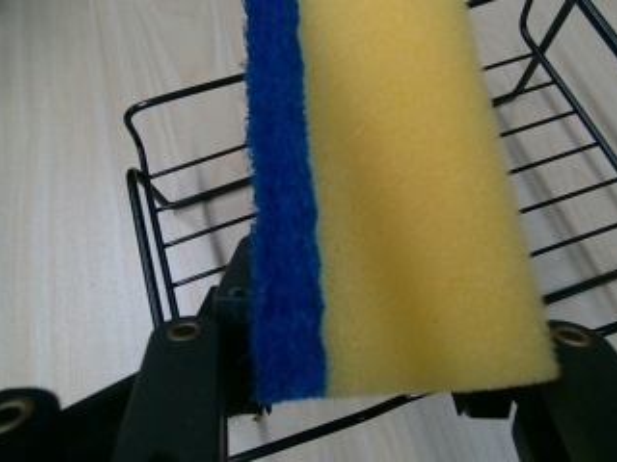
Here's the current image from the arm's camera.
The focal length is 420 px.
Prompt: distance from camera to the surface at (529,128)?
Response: ~220 mm

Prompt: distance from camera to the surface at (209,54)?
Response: ~257 mm

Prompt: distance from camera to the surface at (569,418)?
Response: ~56 mm

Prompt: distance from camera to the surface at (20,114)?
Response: ~255 mm

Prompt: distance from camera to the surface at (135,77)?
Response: ~256 mm

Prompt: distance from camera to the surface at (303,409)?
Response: ~182 mm

